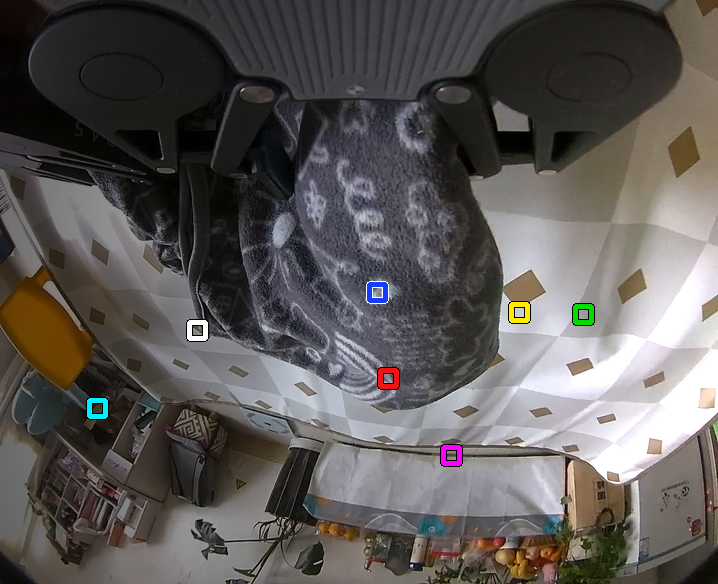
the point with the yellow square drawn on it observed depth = 371 mm
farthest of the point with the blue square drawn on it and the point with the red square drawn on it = The point with the red square drawn on it
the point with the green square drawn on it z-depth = 355 mm
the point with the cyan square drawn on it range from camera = 1749 mm
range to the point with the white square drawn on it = 601 mm
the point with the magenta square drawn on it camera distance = 1371 mm
